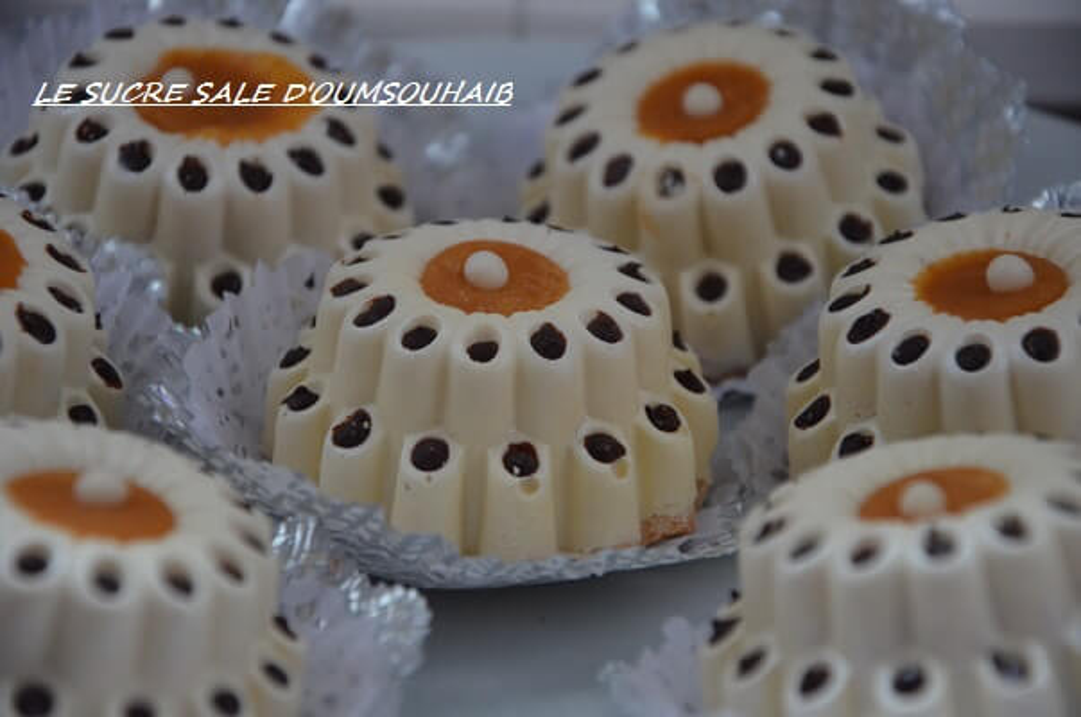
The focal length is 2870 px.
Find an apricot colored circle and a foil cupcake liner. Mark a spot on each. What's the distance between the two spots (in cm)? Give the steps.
Apricot colored circle: pixel (223, 113), depth ≈ 31.8 cm
Foil cupcake liner: pixel (235, 418), depth ≈ 30.0 cm
Gap across the image ≈ 3.4 cm
Depth gap = 31.8 − 30.0 = 1.8 cm
Total distance = √(gap across the image² + depth gap²) = √(3.4² + 1.8²) = 3.8 cm
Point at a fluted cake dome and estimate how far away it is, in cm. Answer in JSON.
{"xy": [499, 393], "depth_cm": 27.9}
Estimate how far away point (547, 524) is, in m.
0.28
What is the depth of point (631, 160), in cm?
32.0
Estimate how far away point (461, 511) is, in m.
0.28
